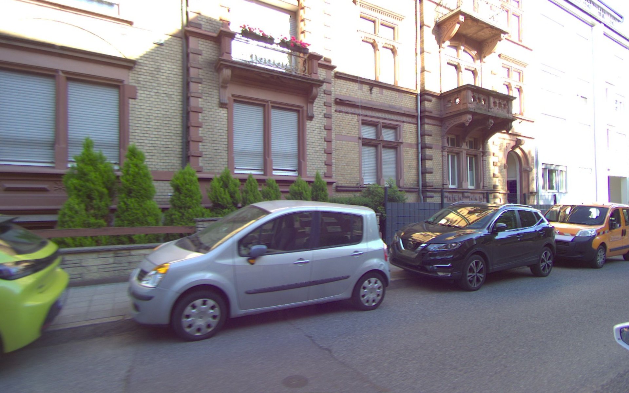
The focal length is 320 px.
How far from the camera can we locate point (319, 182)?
9.37 m

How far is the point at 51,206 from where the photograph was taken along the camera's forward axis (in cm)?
730

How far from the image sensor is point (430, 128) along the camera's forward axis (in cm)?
1345

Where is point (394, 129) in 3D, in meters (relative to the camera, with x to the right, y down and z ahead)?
(3.13, -2.69, 12.96)

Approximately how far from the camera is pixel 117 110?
812cm

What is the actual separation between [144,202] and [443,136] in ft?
38.1

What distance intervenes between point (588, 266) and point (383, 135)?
746cm

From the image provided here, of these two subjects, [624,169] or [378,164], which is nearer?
[378,164]

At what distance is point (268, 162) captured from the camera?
9795mm

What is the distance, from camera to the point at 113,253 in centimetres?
603

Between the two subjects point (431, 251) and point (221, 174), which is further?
point (221, 174)

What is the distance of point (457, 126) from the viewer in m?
14.4

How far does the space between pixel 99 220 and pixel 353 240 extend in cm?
531

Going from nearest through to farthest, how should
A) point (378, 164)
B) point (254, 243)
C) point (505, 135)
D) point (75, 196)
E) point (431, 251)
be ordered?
point (254, 243), point (431, 251), point (75, 196), point (378, 164), point (505, 135)

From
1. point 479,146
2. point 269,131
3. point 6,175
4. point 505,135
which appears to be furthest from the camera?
point 505,135

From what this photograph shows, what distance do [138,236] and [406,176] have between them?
9.82m

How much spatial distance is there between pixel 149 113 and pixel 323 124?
5.18 m

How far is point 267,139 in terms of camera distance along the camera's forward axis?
386 inches

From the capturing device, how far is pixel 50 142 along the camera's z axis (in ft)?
24.7

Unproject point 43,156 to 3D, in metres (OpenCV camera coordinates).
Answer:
(-6.30, -0.93, 7.43)

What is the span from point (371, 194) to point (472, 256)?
14.9 ft

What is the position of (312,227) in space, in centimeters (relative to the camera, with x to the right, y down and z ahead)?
(-6, 38, 451)

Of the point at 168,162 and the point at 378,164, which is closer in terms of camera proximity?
the point at 168,162
